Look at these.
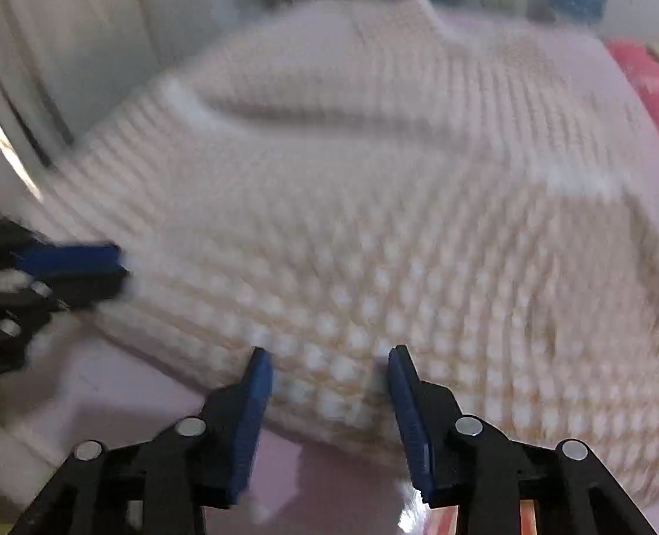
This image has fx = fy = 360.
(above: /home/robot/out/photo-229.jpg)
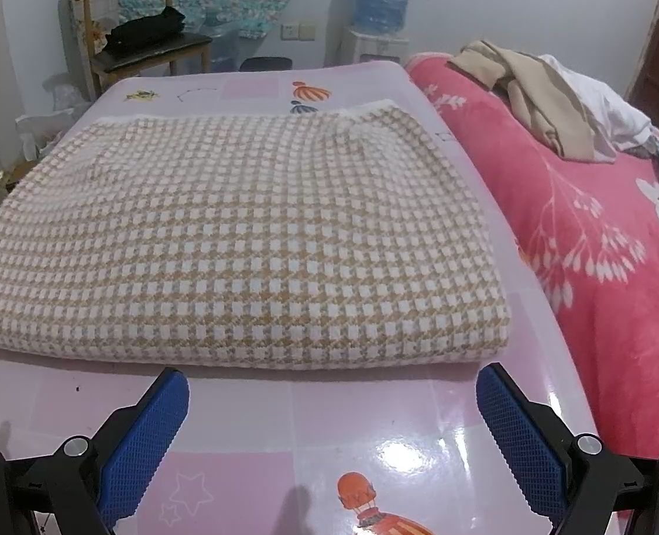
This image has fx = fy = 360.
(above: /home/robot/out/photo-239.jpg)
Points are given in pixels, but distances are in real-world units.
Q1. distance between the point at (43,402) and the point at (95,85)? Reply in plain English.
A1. ~136.6 cm

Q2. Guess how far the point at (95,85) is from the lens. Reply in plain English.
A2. Around 103.5 cm.

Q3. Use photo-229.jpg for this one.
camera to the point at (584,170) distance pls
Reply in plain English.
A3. That's 17.8 cm.

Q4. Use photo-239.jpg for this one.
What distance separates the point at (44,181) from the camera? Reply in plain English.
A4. 25.7 cm, roughly.

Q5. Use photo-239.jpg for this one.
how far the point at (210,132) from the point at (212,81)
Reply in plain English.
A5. I get 32.0 cm.

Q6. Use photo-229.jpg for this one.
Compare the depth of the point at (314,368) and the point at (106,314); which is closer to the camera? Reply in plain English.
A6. It's the point at (314,368).

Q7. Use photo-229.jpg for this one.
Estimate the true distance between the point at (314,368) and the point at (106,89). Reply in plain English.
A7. Around 142.2 cm.

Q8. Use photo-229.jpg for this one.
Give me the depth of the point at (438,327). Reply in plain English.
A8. Maybe 12.9 cm.

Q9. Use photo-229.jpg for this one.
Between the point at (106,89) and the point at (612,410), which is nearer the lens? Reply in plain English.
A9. The point at (612,410) is closer to the camera.

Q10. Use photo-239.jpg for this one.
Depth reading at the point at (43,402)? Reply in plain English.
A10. Estimated at 17.4 cm.

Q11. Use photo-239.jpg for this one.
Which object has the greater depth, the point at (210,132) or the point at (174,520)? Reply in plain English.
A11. The point at (210,132), I'd say.

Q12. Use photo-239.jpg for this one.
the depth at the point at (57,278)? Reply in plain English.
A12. Close to 20.2 cm.

